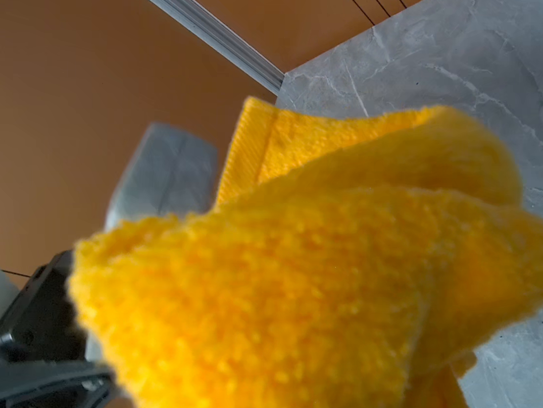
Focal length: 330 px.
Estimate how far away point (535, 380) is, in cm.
27.1
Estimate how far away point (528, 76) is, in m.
0.357
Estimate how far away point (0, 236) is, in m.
0.623
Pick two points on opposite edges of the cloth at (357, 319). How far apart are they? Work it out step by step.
Physical size ≈ 8.1 cm
Endpoints: (79, 319), (519, 319)
Size in the image = 519 - 79 = 440 px
